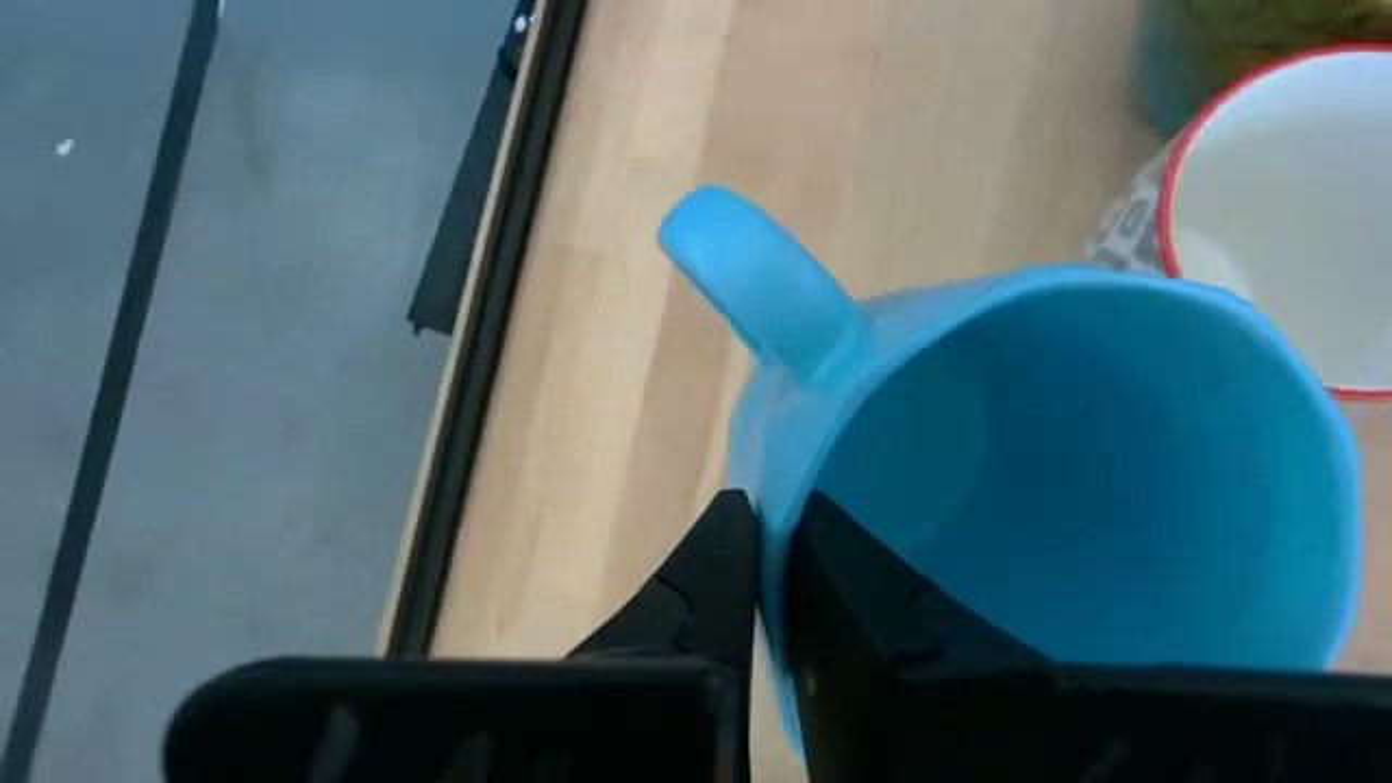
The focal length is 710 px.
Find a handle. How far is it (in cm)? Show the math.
Position in the image: (786, 305)
Edge pixels: (721, 313), (799, 244)
Size in pixels = sqrt((799 - 721)^2 + (313 - 244)^2) = 104 px
Physical size ≈ 1.5 cm
Distance from the camera = focal length * physical size / size in pixels = 710 * 1.5 / 104 = 10.2 cm
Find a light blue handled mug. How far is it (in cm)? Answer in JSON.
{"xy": [1066, 425], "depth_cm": 14.0}
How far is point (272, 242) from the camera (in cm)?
151.5
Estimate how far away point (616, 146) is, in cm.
46.2
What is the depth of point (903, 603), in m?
0.067
